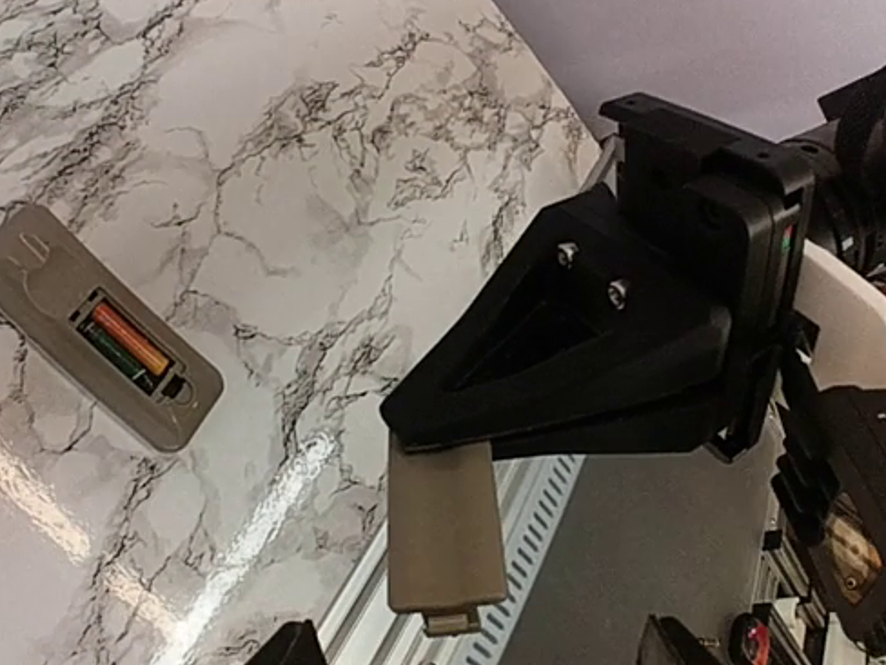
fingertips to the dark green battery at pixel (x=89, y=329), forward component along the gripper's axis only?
0.148 m
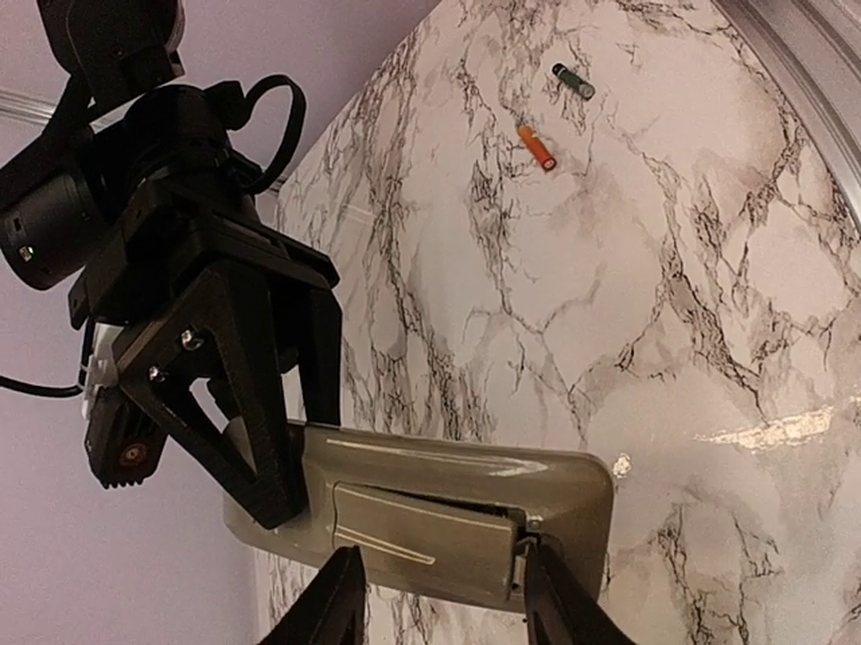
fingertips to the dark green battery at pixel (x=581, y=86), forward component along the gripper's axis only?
0.235 m
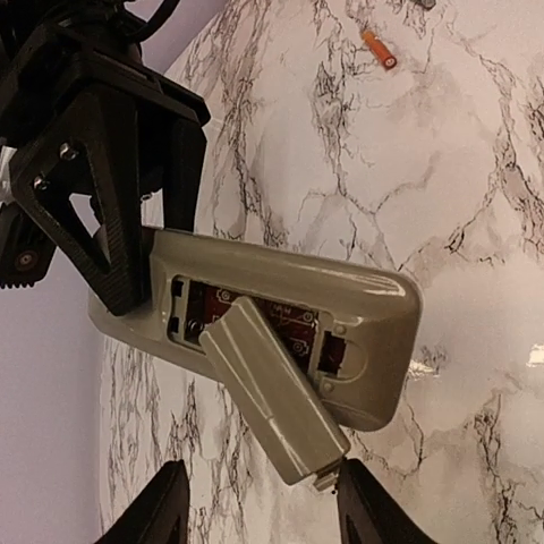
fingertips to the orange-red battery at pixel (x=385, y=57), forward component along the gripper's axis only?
0.201 m
